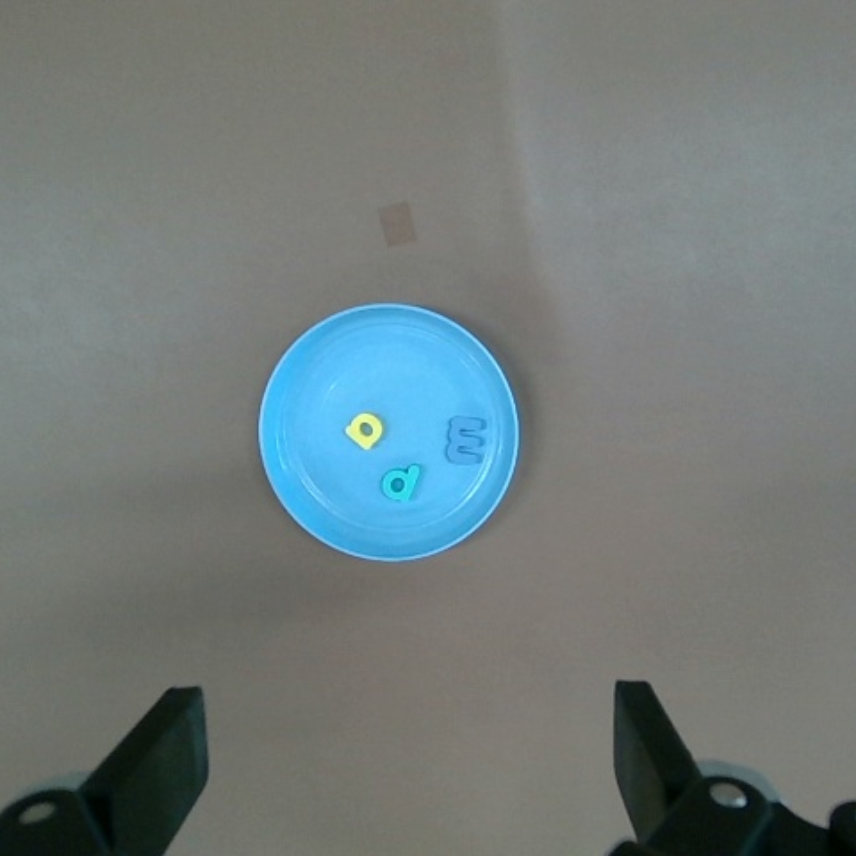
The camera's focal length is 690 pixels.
(1) How much is the width of the blue plate located at (389, 418)? Report lengths in millimeters. Roughly is fine. Format: JSON
Solution: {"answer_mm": 197}
(2) How far does the blue plate located at (389, 418) lie from the point of view of this shot? Report lengths in millimeters. Roughly is fine. Format: JSON
Solution: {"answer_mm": 544}
